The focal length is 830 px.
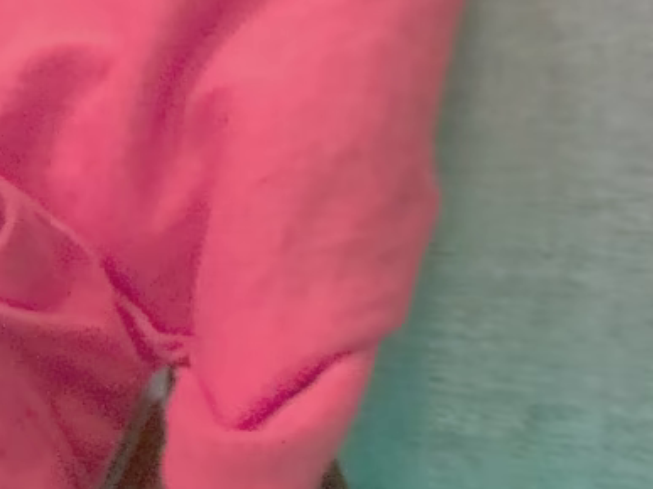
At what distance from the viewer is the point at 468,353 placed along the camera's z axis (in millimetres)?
124

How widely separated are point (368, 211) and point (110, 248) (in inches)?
1.28

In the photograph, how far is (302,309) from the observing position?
85mm

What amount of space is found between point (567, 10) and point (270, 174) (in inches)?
3.41

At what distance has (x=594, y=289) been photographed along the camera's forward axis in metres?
0.129

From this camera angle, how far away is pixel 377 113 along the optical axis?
9.4 centimetres

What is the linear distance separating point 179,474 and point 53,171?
0.045 metres

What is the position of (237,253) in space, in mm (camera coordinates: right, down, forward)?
(-10, 1, 88)

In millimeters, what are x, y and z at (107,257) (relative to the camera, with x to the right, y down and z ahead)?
(-27, 1, 100)

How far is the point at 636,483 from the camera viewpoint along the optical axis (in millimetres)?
115

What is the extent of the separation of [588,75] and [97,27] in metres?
0.083

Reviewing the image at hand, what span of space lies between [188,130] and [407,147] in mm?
26

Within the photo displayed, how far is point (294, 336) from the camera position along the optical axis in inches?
3.29

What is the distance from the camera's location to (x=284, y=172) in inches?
3.55

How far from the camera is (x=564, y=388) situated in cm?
12.2

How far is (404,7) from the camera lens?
0.101 meters

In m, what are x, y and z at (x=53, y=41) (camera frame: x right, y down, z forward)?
(-0.034, -0.025, 0.103)

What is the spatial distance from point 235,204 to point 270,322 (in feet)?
0.047
